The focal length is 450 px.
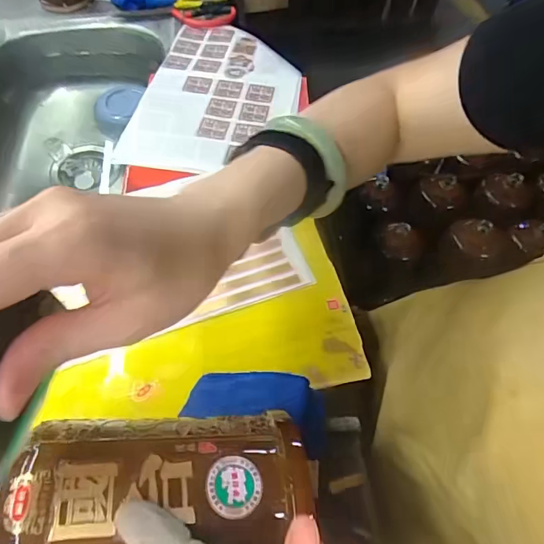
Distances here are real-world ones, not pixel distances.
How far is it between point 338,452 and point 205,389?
0.11m

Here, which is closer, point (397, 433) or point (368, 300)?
point (397, 433)

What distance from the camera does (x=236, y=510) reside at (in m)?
0.22

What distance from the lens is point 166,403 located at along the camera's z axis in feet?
1.14

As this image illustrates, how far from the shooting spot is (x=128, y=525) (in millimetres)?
200

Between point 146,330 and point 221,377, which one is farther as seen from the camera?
point 221,377

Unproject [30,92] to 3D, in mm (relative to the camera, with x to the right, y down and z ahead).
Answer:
(-429, -319, 753)

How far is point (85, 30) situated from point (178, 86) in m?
0.27

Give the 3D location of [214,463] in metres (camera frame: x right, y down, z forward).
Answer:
(-0.030, 0.097, 0.232)

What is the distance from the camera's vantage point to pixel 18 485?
203mm

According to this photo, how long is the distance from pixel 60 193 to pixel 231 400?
212 mm

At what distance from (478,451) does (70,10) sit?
87.2 centimetres

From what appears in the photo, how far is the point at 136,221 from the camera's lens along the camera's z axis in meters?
0.19

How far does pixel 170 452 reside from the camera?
230mm

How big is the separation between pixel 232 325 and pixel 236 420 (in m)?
0.14

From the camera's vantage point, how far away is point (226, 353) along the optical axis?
0.38 meters

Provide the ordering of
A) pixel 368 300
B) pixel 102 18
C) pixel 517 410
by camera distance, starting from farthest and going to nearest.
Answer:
pixel 368 300, pixel 102 18, pixel 517 410

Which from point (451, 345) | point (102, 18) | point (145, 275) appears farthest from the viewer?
point (102, 18)

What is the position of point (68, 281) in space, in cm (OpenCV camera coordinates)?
(-7.6, 0.3, 16.3)

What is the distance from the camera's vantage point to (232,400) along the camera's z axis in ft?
1.09

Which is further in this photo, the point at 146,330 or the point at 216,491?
the point at 216,491

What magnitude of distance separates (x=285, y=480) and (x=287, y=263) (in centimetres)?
21.8

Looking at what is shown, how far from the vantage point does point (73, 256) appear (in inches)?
6.30
